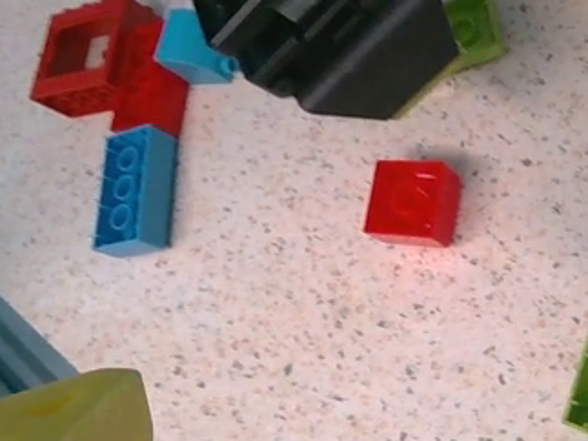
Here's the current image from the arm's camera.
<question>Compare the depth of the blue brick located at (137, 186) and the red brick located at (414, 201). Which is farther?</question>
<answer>blue brick</answer>
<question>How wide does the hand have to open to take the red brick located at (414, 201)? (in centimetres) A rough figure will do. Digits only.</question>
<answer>4</answer>
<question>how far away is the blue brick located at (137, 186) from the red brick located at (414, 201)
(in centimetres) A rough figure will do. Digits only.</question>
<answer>16</answer>
